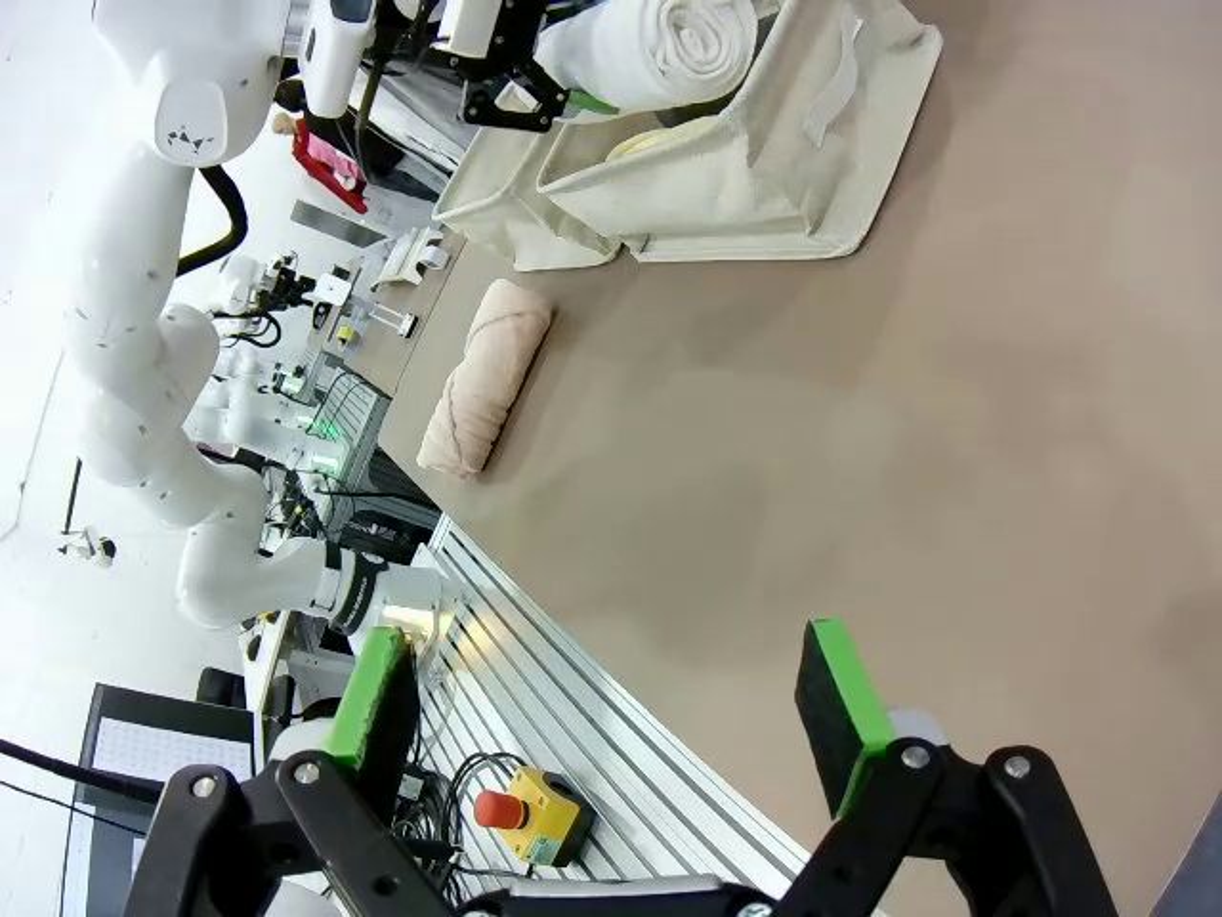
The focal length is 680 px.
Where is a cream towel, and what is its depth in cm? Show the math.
Pixel: (510, 323)
Edge pixels: (445, 470), (525, 291)
Size in the image = √((525 − 445)² + (470 − 291)²) = 196 px
Real size ≈ 20.7 cm
Depth = focal length × real size / size in the image = 680 × 20.7 / 196 = 71.8 cm
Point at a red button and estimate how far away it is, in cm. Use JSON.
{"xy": [499, 810], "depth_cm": 59.8}
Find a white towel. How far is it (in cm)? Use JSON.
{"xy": [642, 56], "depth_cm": 32.6}
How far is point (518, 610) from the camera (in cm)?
88.2
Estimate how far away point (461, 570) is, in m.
1.057
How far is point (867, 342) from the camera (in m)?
0.377
